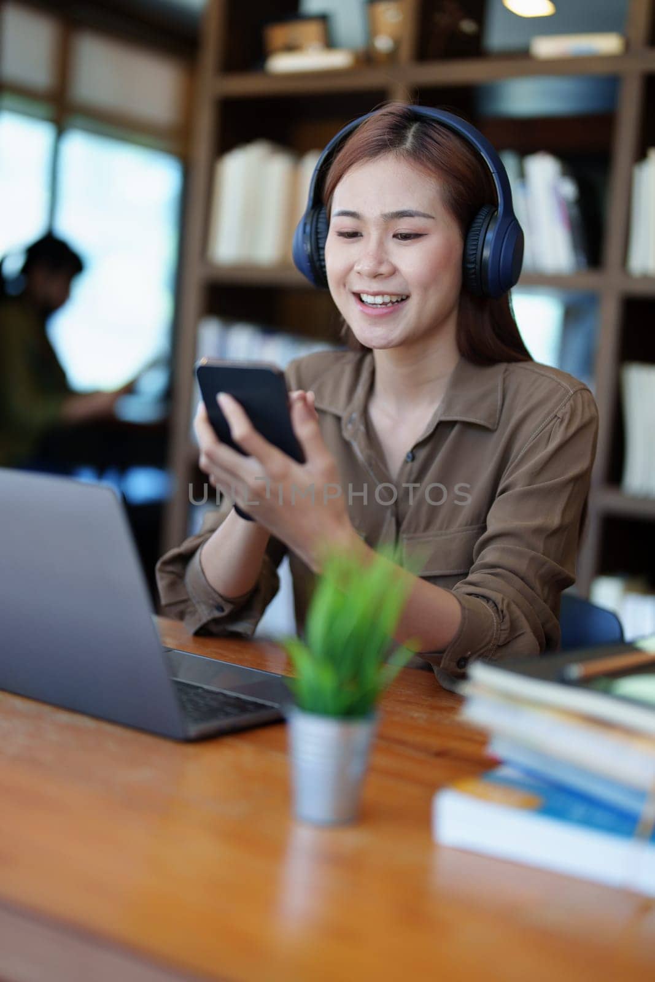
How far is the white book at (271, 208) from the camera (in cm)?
300.6
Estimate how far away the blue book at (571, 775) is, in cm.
77.2
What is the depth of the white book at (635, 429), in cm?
254.3
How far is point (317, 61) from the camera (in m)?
2.92
